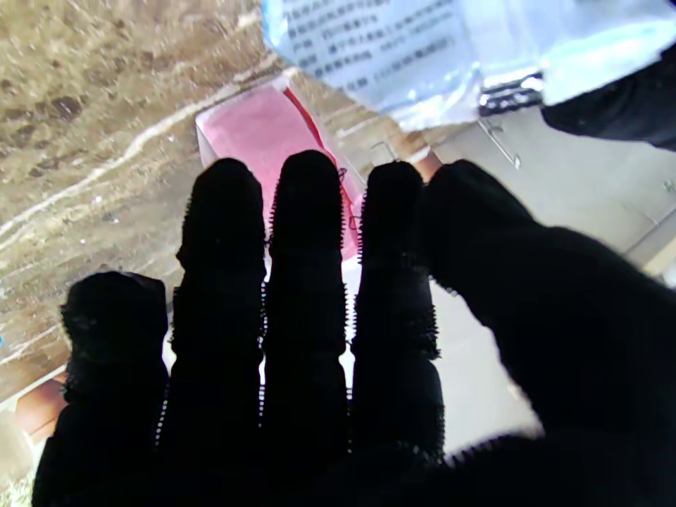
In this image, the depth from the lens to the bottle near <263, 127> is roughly 7.4 in.
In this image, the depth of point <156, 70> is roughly 5.7 in.
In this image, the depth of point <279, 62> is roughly 7.5 in.
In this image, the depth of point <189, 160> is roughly 8.6 in.
